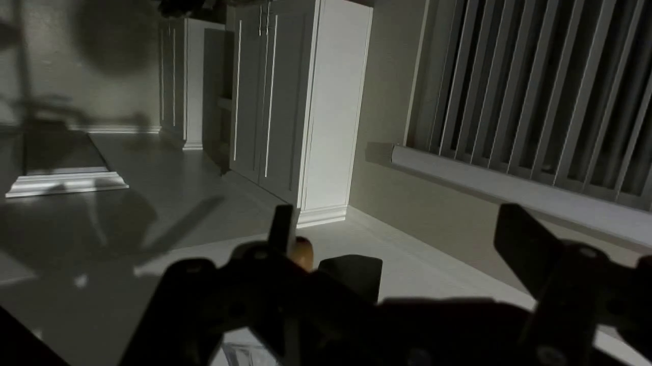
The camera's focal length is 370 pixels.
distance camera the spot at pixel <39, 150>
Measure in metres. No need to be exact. 2.3
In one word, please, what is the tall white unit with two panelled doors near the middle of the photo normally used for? Storage
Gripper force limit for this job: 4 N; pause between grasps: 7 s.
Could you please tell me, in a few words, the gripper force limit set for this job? 4 N
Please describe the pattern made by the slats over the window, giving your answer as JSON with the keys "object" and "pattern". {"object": "window slats", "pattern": "parallel stripes"}
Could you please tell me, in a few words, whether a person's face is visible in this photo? No, none is visible.
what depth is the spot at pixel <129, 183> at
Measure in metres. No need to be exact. 2.1
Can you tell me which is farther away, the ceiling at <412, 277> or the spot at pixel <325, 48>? spot at pixel <325, 48>
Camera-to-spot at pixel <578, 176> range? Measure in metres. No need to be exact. 1.2
